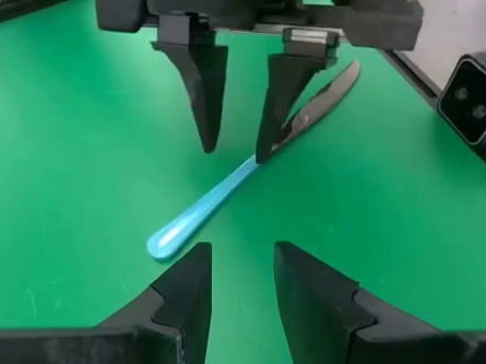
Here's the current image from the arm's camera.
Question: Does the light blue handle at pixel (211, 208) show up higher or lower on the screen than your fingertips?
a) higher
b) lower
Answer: a)

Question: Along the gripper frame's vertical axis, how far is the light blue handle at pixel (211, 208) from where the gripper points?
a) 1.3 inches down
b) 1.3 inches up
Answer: a)

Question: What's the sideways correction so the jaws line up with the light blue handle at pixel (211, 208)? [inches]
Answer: 0.5 inches to the left.

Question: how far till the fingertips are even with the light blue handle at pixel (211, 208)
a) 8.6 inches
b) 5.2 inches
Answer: b)

